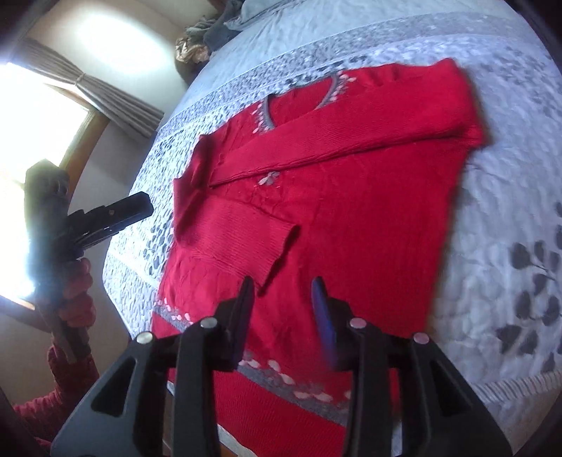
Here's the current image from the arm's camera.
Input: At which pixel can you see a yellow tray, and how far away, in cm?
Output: I can't see the yellow tray here.
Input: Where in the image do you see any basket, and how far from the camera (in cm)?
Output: I can't spot any basket.
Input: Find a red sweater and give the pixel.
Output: 333,197
